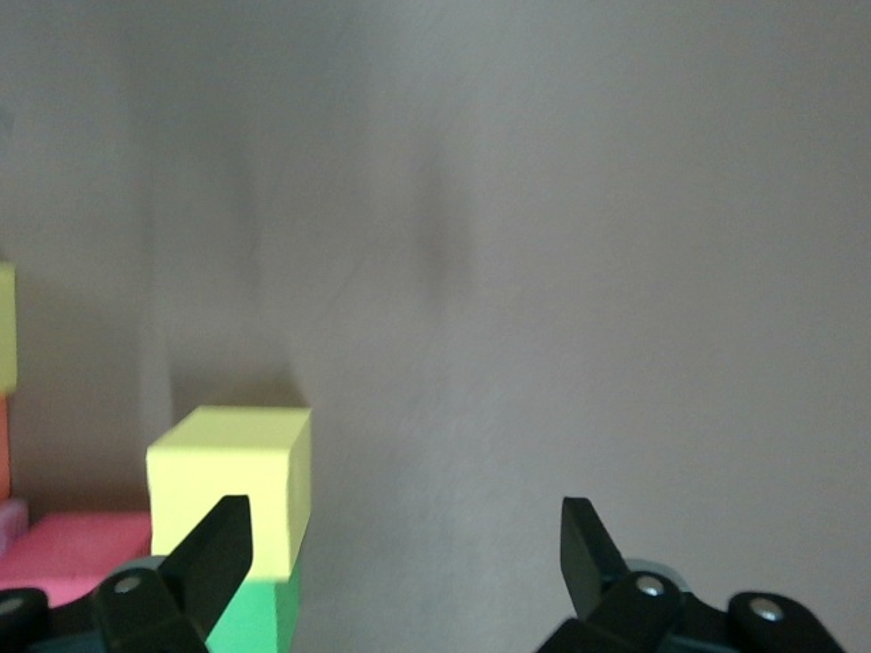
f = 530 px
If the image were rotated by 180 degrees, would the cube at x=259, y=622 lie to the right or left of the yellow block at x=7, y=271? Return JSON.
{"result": "left"}
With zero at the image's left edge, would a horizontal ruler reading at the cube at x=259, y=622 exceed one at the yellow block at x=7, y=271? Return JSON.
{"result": "yes"}
